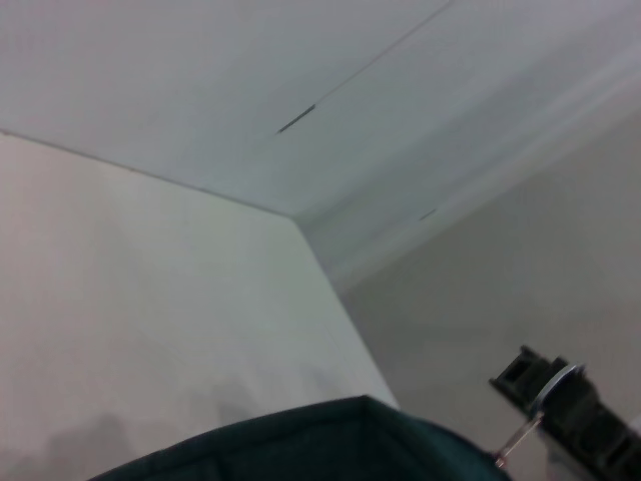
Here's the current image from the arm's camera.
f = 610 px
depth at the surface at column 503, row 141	103.2 cm
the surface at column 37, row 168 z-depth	41.2 cm
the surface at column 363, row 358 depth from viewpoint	81.8 cm
